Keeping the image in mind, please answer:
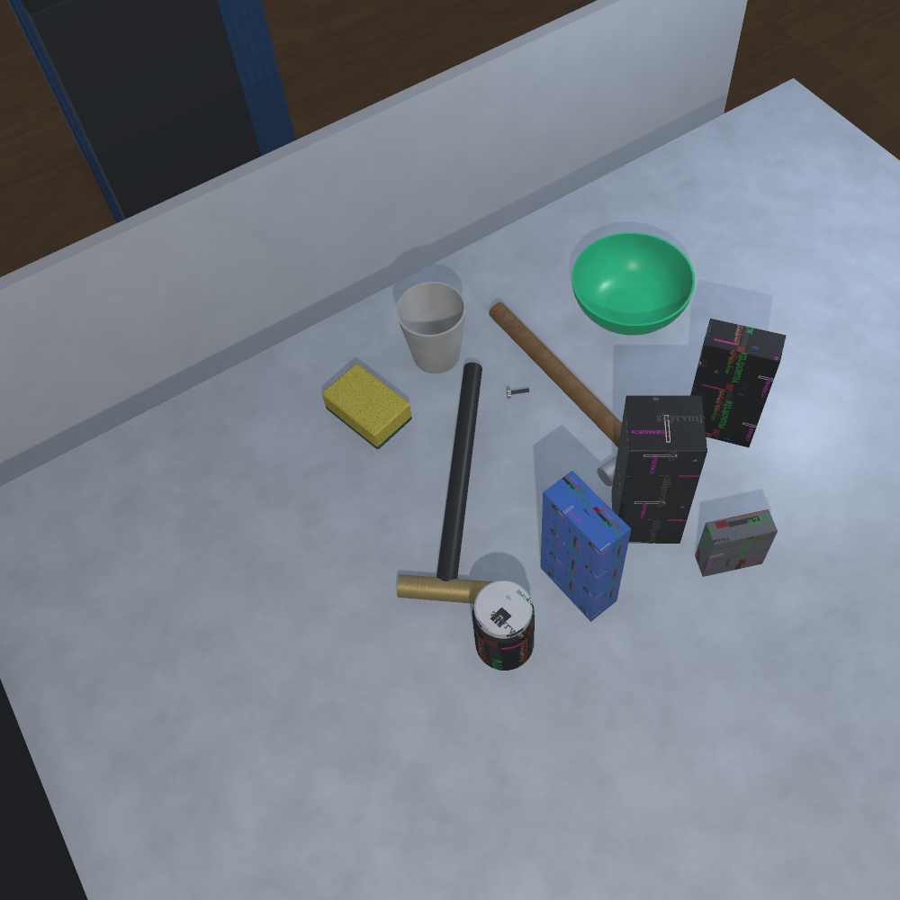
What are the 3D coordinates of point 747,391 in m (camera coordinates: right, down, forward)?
(0.345, -0.068, 1.176)

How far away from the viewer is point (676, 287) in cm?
138.0

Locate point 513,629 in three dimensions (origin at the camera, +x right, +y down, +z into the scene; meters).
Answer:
(0.065, 0.185, 1.047)

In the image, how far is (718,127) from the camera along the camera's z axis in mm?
1570

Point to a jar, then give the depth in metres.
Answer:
(503,625), 1.050 metres

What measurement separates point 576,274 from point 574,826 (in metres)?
0.71

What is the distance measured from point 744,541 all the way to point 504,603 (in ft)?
0.92

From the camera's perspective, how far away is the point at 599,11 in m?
1.48

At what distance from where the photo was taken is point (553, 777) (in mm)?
1076

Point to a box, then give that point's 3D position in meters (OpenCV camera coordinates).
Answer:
(735, 379), at (0.328, -0.081, 1.166)

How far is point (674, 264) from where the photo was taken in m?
1.38

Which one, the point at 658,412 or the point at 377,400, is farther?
the point at 377,400

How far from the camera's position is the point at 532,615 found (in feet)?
3.52

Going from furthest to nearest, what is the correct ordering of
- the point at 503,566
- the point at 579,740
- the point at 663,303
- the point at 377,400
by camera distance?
the point at 663,303, the point at 377,400, the point at 503,566, the point at 579,740

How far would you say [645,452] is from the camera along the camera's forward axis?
1033 millimetres

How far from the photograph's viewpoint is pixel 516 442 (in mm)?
1295

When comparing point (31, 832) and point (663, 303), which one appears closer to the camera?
point (31, 832)

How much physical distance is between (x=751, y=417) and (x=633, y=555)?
0.22m

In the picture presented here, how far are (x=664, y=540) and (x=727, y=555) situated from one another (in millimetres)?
83
